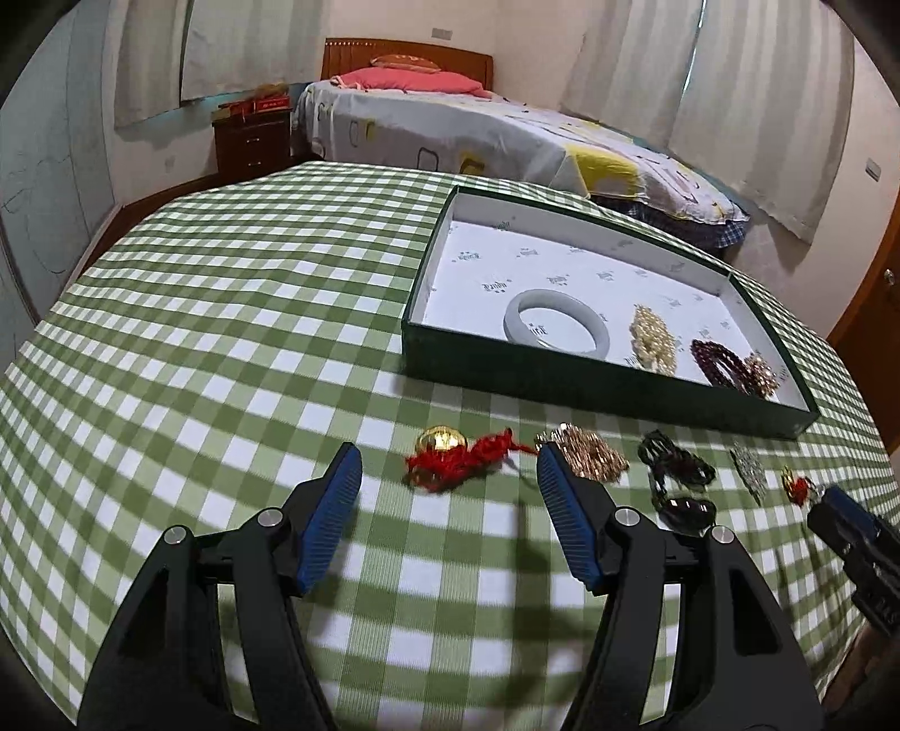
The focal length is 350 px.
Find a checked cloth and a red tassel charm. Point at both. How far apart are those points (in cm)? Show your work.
Checked cloth: pixel (204, 369), depth ~ 15.4 cm
Red tassel charm: pixel (436, 470), depth ~ 13.1 cm
Difference in the image plane ~ 13.4 cm
Depth difference = 15.4 - 13.1 = 2.3 cm
Total distance = sqrt(difference in the image plane**2 + depth difference**2) = sqrt(13.4**2 + 2.3**2) = 13.6 cm
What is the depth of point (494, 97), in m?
1.875
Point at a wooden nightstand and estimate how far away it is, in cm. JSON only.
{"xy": [254, 143], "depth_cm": 140.8}
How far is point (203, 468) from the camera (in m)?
0.119
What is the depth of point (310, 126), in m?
1.474
